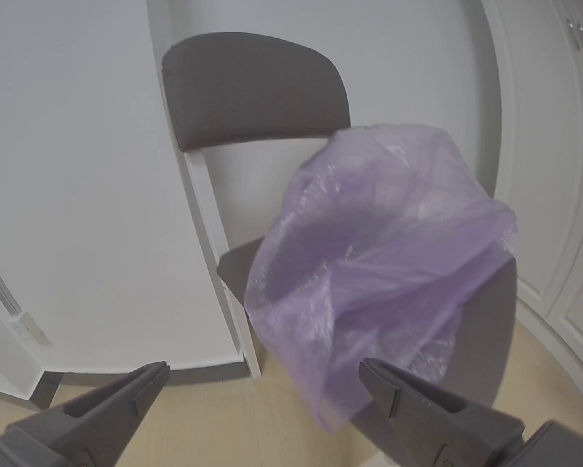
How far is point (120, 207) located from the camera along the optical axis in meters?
0.292

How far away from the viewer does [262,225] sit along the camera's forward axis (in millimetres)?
668

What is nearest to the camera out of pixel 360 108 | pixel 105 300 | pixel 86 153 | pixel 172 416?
pixel 86 153

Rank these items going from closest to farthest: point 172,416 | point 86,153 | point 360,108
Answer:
point 86,153
point 172,416
point 360,108

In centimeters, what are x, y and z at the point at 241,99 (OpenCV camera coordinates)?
(-7.1, -21.3, 29.8)

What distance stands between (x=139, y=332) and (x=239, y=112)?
516 millimetres

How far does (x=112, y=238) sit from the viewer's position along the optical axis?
0.995 feet

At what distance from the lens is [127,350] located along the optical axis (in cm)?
38.8

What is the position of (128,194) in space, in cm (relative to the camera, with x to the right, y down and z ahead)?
(-27.3, -7.5, 29.0)

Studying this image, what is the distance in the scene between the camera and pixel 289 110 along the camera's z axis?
14.07 inches

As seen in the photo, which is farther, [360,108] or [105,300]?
[360,108]

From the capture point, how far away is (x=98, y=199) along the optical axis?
0.898 feet

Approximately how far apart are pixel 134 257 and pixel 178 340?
0.782 feet

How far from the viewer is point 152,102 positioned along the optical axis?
0.837 ft

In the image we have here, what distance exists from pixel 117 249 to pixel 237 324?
29.9cm

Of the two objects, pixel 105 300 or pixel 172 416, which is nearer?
pixel 105 300

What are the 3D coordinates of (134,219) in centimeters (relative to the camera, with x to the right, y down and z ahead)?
(-27.3, -3.3, 30.6)

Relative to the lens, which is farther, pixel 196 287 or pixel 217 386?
pixel 217 386

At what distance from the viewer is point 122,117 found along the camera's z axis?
24.6cm

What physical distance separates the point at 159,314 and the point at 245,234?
0.360 meters

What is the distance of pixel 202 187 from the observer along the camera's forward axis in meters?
0.320

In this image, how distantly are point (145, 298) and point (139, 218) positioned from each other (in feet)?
0.586

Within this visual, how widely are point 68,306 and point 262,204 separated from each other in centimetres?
61.5
